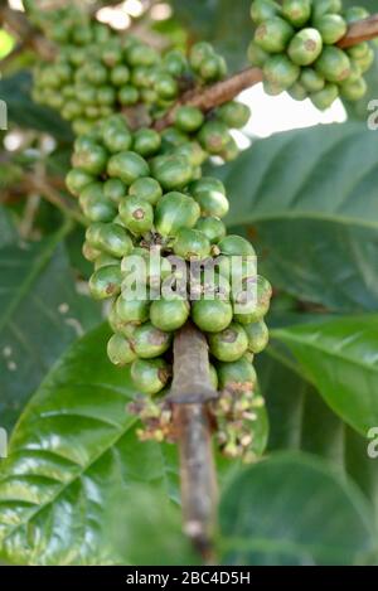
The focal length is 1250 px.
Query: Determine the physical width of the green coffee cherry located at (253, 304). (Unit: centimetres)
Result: approx. 1.1 cm
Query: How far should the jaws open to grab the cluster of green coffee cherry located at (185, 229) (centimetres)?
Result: approx. 5.1 cm
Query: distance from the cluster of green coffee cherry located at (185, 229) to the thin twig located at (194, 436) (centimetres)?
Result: approx. 9.1 cm
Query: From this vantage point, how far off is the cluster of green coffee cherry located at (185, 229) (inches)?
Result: approx. 15.4 in
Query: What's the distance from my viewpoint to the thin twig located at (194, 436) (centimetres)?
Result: approx. 31.9 cm
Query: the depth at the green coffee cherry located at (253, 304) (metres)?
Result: approx. 0.383 m
